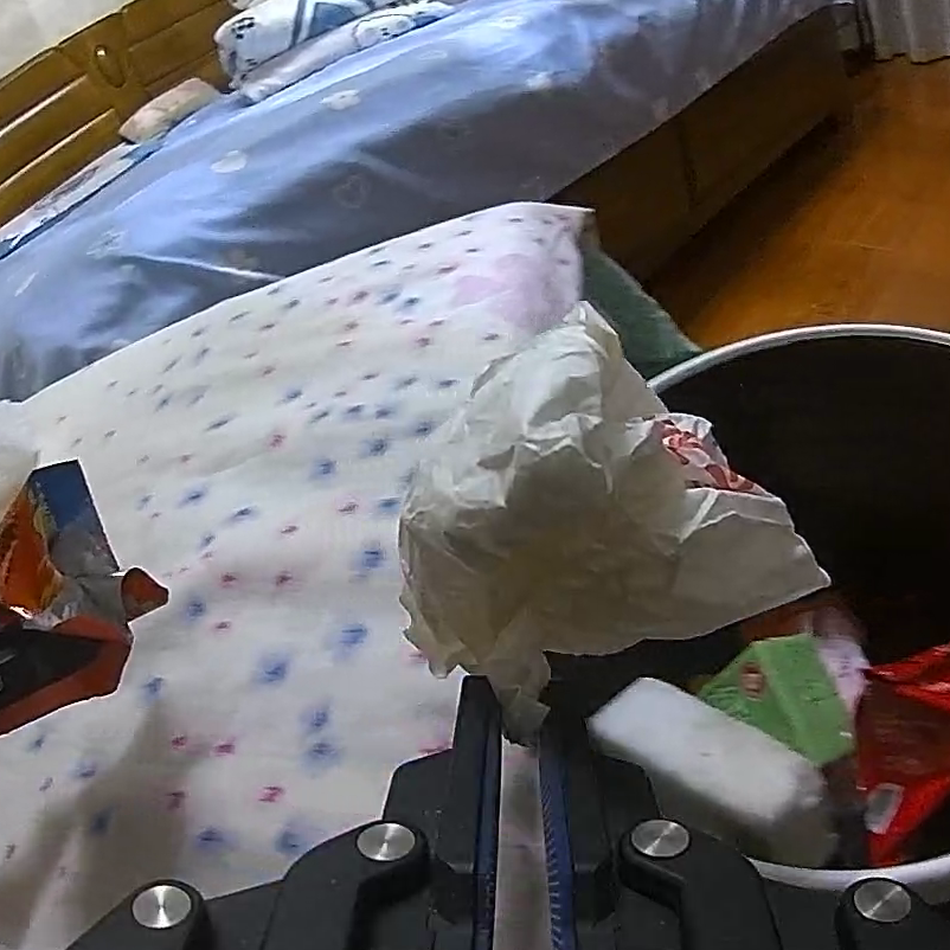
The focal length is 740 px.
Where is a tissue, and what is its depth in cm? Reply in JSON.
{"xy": [569, 517], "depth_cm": 10.0}
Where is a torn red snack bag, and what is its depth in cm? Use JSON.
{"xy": [931, 704], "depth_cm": 17.9}
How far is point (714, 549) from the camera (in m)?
0.106
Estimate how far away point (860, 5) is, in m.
1.672
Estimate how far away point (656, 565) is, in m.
0.105
